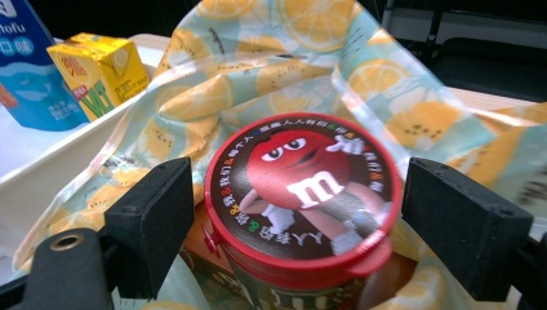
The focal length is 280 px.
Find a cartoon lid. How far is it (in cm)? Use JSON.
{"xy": [302, 182], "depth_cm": 10.0}
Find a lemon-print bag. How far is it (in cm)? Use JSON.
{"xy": [265, 58], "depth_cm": 18.2}
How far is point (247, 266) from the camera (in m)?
0.091
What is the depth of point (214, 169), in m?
0.094
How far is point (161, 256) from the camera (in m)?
0.074
